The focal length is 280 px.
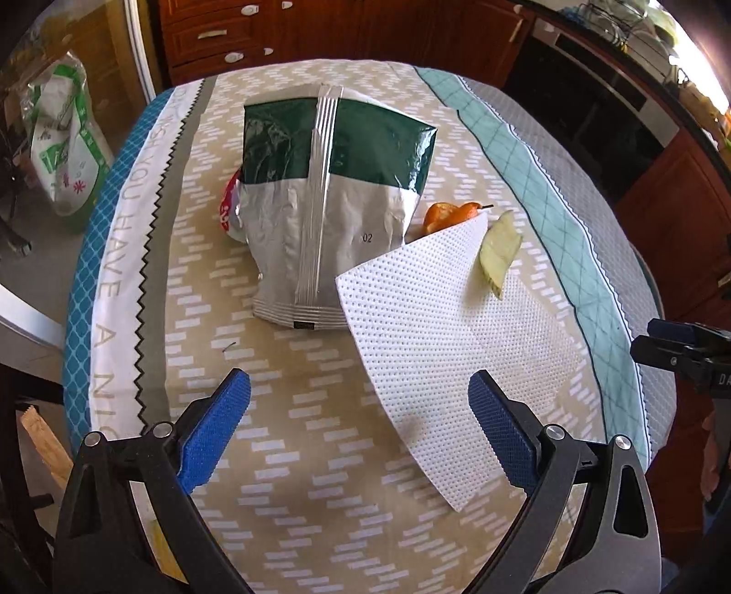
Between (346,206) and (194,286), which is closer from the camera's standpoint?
(346,206)

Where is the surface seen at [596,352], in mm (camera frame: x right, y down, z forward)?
(190, 44, 160)

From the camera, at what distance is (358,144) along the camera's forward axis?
116 mm

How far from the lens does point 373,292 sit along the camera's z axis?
0.115 m

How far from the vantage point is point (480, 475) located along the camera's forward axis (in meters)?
0.118

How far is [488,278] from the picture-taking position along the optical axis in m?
0.163

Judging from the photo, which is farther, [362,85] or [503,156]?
[362,85]

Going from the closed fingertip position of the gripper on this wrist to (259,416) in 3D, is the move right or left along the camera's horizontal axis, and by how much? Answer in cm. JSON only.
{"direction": "left", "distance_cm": 4.6}

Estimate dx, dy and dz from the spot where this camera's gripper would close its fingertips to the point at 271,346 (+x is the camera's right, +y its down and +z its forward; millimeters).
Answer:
(-43, -10, 5)

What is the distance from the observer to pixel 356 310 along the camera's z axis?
0.361ft

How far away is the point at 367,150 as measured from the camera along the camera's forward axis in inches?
4.60

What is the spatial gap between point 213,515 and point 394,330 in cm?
13.1

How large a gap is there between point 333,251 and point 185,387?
0.102m

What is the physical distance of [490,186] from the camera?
0.215 meters

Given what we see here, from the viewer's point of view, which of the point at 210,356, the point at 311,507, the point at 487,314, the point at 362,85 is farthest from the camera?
the point at 362,85

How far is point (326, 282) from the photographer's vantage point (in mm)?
127

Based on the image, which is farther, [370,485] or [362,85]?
[362,85]

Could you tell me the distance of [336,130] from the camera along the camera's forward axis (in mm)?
114

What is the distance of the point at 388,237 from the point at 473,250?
0.239 feet

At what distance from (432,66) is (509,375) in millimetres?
1461

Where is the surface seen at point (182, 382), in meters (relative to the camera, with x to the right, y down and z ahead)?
(-0.090, 0.044, 0.120)

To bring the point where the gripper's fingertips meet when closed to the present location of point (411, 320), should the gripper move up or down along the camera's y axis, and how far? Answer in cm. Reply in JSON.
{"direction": "up", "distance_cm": 2.4}

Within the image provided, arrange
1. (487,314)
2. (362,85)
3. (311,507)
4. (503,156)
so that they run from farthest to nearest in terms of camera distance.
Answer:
(362,85) > (503,156) > (487,314) > (311,507)

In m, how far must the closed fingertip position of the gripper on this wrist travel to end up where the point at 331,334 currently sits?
0.024

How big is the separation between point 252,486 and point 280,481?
0.015 meters

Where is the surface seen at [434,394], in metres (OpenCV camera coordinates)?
(0.038, 0.048, 0.130)

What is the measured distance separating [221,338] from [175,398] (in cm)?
4.2
